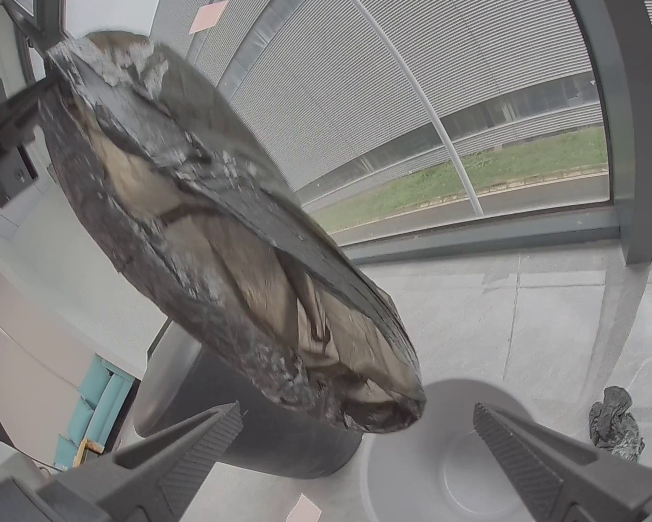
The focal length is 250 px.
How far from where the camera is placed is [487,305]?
0.519m

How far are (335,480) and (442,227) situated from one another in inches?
30.60

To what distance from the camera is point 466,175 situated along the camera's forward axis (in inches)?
22.20

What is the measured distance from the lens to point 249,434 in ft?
1.123

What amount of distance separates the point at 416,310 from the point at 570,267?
1.360ft

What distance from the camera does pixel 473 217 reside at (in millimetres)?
655

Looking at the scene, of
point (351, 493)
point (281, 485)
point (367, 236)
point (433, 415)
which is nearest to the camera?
point (433, 415)

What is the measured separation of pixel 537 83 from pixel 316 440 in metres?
0.816

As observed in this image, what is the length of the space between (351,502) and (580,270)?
2.419 ft

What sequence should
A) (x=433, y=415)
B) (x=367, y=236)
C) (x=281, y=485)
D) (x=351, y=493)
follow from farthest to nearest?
(x=367, y=236)
(x=281, y=485)
(x=351, y=493)
(x=433, y=415)

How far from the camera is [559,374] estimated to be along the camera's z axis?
310 mm

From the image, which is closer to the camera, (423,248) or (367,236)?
(423,248)

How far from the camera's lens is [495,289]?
0.528m

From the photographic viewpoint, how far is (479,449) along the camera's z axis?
1.049 ft

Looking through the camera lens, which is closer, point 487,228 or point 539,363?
point 539,363

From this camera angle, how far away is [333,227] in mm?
1032

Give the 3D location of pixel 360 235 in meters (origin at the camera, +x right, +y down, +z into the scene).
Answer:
(0.136, -0.103, 0.994)

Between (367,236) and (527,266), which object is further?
(367,236)

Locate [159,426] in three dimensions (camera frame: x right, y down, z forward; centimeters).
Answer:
(-24.9, 23.0, 27.9)

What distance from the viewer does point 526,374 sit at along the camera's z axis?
1.172 feet

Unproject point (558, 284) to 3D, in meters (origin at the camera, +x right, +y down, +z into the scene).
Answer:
(0.515, 0.043, 0.411)

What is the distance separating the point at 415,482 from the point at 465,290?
1.544ft

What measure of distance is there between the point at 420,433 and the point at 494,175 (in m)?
0.597
